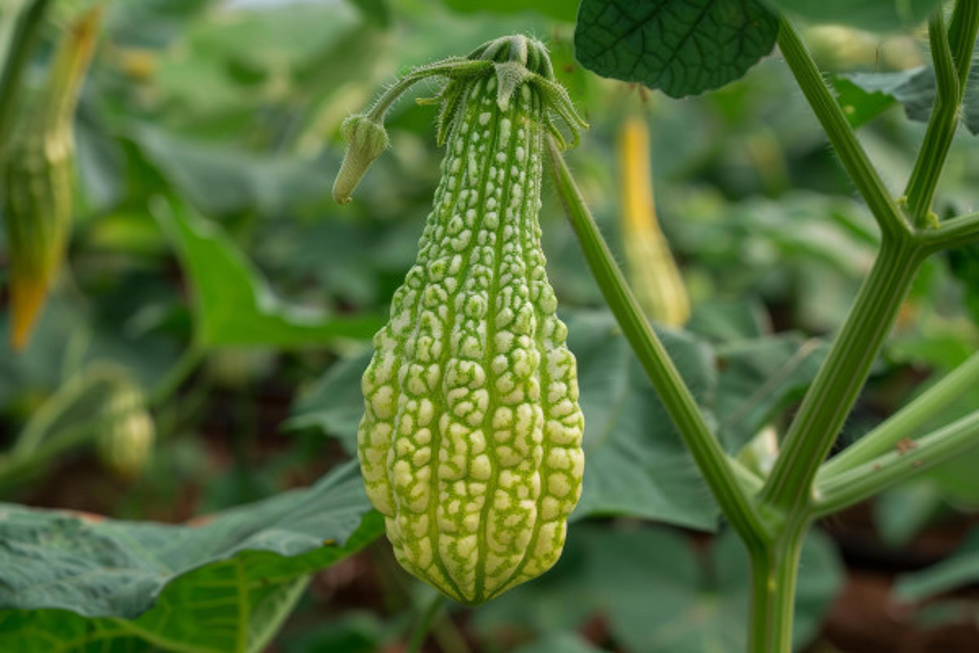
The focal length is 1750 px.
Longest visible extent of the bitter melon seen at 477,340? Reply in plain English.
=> The maximum extent of the bitter melon seen at 477,340 is roughly 14.1 cm.
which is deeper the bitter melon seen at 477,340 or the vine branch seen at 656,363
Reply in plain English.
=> Of the bitter melon seen at 477,340 and the vine branch seen at 656,363, the one farther from the camera is the vine branch.
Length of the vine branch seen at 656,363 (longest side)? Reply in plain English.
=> From one end to the other, the vine branch seen at 656,363 is roughly 13.6 cm.
